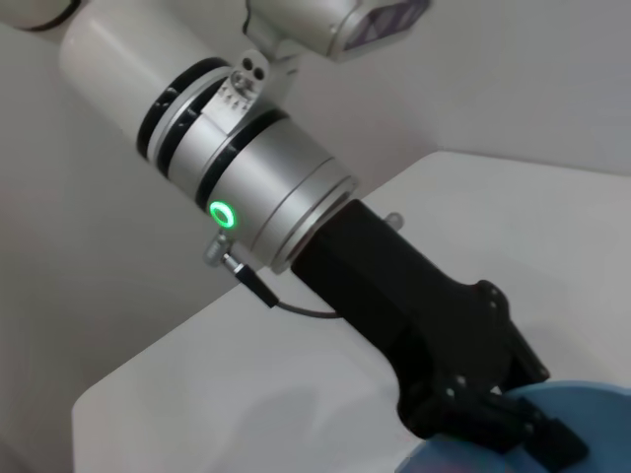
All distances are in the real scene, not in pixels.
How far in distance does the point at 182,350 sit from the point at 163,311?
1.705ft

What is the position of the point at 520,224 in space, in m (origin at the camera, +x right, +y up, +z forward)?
(0.200, 0.014, 0.607)

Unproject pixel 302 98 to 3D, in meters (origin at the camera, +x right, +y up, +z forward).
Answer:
(-0.037, 0.258, 1.101)

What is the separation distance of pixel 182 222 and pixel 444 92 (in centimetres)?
54.9

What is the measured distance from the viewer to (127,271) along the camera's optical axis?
115.8 cm

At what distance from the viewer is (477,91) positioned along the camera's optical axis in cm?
70.6

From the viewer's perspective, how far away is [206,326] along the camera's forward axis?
736mm

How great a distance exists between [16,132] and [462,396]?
0.976 m

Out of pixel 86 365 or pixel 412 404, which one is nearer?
pixel 412 404

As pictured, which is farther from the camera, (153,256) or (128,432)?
(153,256)

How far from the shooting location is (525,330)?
475 millimetres

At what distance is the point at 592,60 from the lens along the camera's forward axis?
0.533m

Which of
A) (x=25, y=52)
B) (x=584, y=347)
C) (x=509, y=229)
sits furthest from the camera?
(x=25, y=52)

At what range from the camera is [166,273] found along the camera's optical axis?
1.159 metres

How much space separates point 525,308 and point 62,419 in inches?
48.22

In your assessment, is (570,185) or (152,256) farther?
(152,256)

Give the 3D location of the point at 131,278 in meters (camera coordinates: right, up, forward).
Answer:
(-0.371, -0.079, 1.167)

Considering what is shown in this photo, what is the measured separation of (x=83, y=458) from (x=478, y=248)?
457 millimetres

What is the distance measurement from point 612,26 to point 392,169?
0.531 meters

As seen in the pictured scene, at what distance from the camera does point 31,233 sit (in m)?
1.115

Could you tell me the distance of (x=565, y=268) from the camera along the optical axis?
51.7 centimetres

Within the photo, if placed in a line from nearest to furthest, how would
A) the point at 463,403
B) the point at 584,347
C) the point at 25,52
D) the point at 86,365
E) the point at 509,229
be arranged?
the point at 463,403 < the point at 584,347 < the point at 509,229 < the point at 25,52 < the point at 86,365

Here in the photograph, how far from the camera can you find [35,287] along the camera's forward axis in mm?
1186
